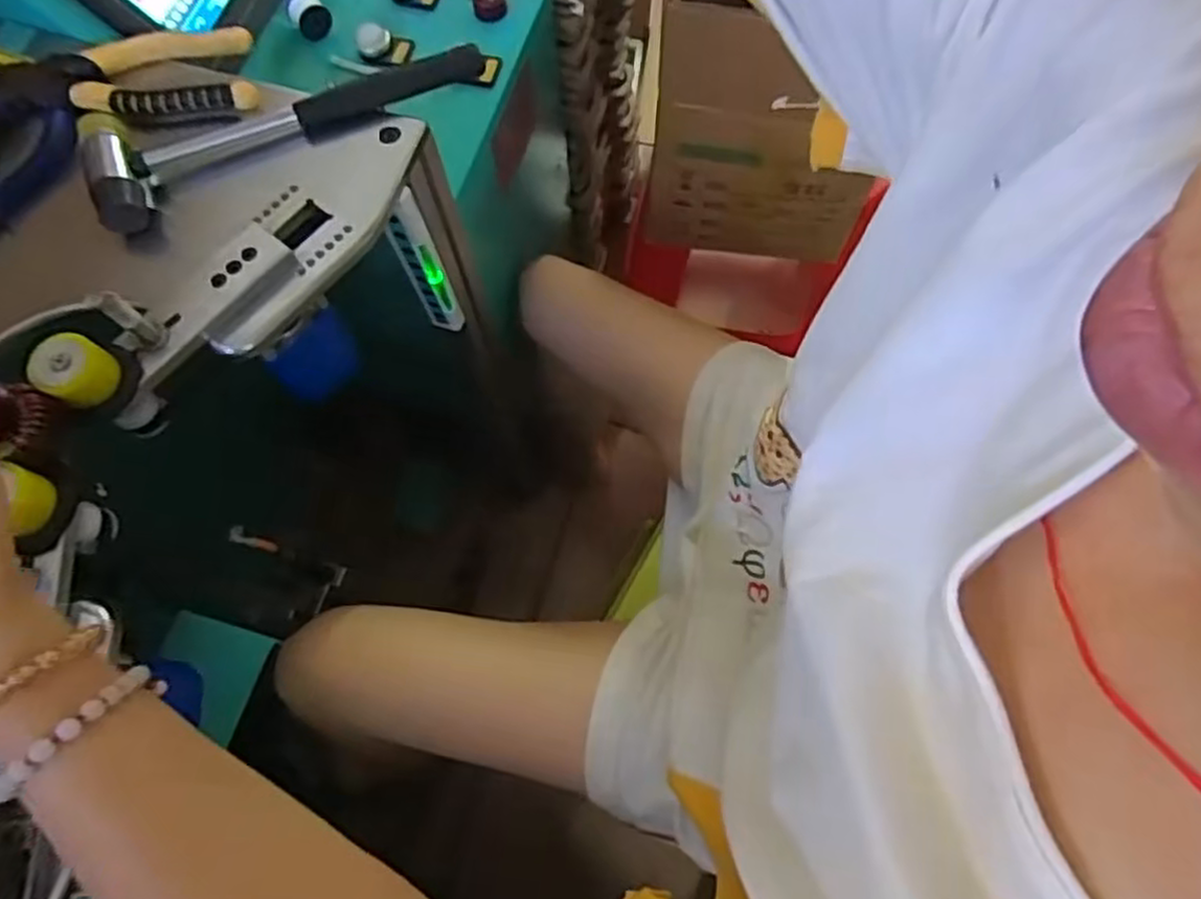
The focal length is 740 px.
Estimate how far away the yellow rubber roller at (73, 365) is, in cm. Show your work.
Opposite edges: (33, 349), (118, 390)
Real size parallel to the image plane ≈ 5.1 cm
Apparent size = √((118 - 33)² + (390 - 349)²) = 94 px
Distance from the camera = focal length · real size / apparent size = 740 · 5.1 / 94 = 40.1 cm
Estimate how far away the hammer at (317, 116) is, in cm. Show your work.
Opposite edges: (80, 162), (484, 67)
Real size parallel to the image plane ≈ 27.4 cm
Apparent size = √((484 - 80)² + (162 - 67)²) = 415 px
Distance from the camera = focal length · real size / apparent size = 740 · 27.4 / 415 = 48.9 cm
